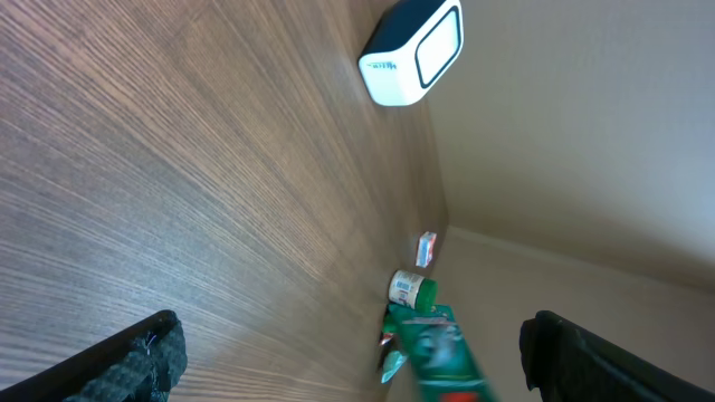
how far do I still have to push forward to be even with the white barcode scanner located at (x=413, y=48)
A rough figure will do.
Approx. 0.36 m.
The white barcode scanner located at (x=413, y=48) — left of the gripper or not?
no
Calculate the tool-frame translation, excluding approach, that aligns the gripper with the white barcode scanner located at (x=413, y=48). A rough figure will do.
Right 0.06 m / up 0.05 m.
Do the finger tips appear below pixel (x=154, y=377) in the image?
No.
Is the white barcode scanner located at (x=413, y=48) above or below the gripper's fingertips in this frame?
Above.
